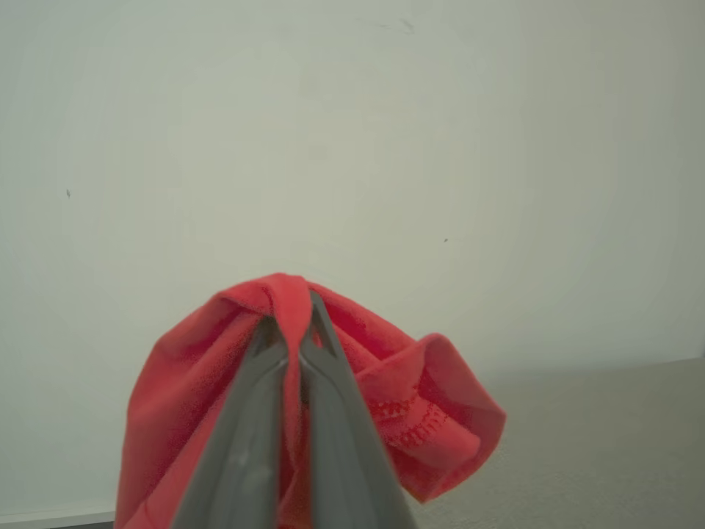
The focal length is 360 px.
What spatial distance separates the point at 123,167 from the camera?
1.360 ft

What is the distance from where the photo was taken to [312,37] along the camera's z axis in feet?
1.465

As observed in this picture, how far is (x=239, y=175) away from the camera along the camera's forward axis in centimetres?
46.1

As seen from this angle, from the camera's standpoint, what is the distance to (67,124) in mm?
384

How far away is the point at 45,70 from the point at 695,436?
85.8 centimetres

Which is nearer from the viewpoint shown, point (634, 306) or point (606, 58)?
point (606, 58)

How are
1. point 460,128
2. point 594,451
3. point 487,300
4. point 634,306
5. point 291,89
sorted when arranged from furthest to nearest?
point 634,306 > point 487,300 > point 460,128 > point 291,89 > point 594,451

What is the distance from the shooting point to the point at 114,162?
0.410m

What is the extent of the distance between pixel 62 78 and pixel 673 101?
90.0cm

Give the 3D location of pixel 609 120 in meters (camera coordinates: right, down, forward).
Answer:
(0.402, -0.226, 0.606)

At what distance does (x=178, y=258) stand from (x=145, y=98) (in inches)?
7.79

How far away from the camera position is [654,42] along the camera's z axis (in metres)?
0.584

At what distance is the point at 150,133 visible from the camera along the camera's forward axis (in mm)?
416

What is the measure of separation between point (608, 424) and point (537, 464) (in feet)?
0.477

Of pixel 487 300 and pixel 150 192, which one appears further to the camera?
pixel 487 300

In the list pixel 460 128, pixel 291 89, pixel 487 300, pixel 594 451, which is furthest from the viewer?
pixel 487 300

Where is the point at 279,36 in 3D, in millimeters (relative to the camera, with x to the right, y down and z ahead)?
(-89, -276, 435)

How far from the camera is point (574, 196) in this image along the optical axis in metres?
0.633

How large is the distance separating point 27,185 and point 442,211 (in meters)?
0.561

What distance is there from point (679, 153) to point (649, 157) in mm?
75

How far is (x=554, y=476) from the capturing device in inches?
13.33

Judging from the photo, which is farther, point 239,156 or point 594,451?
point 239,156

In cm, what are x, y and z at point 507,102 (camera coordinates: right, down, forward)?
(22.0, -23.2, 54.7)
